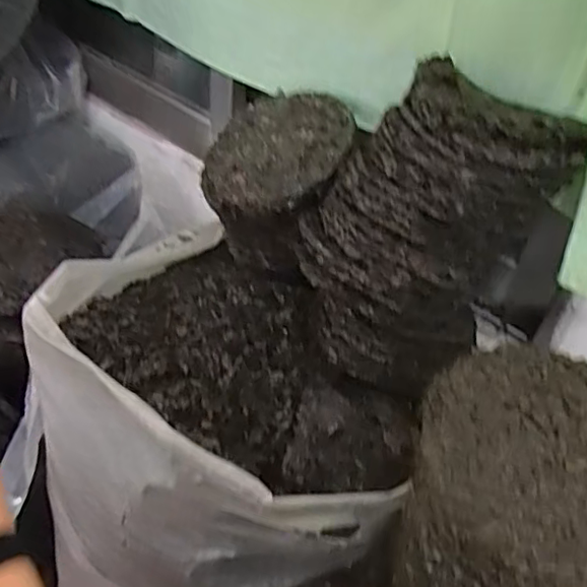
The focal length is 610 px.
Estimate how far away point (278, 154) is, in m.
0.77
